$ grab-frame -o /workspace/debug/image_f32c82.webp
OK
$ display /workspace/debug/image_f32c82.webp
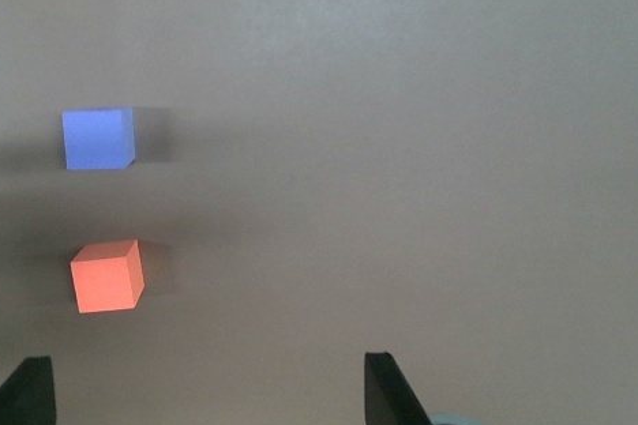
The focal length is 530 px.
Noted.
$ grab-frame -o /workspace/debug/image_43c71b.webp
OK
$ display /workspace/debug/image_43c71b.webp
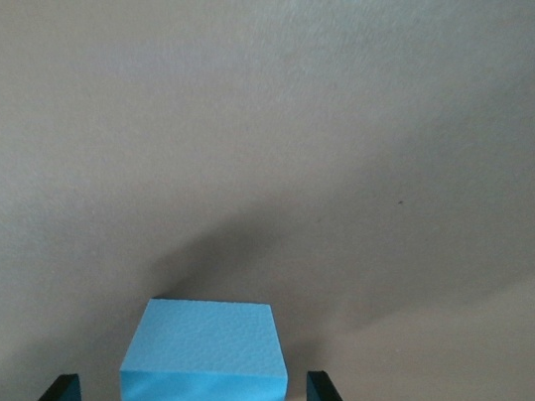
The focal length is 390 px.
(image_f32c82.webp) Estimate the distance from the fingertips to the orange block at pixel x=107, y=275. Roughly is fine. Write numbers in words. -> forty-three centimetres
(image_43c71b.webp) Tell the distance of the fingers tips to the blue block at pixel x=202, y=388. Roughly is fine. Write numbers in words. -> three centimetres
